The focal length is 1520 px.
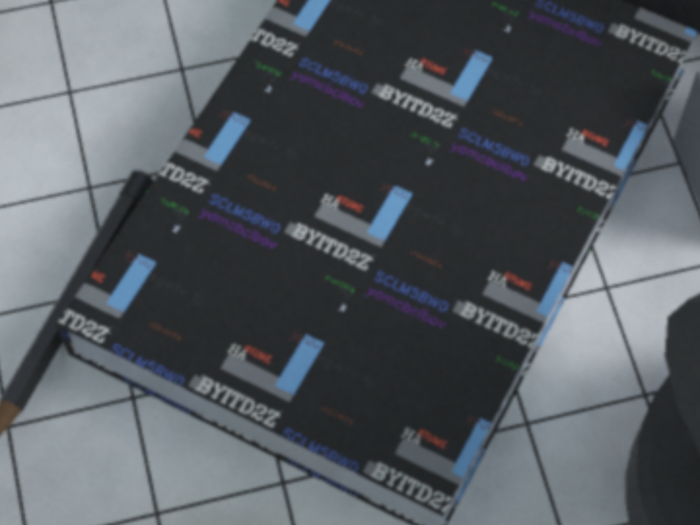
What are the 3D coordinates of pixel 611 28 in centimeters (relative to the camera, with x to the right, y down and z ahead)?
(10.3, -9.3, 60.2)

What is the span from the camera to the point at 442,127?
0.581 m

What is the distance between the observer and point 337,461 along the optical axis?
0.519m

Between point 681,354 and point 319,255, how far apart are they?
0.162 meters

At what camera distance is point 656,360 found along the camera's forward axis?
56.5 cm

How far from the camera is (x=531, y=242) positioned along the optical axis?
55.8cm

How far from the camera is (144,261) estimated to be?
1.823ft

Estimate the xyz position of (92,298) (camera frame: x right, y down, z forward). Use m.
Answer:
(-0.092, 0.013, 0.549)

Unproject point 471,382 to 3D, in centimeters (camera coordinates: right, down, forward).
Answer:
(4.3, 4.2, 53.2)

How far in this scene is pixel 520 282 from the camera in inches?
21.66

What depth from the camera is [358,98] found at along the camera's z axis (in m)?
0.588

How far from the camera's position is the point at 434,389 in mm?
531

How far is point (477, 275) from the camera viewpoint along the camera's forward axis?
0.552 metres
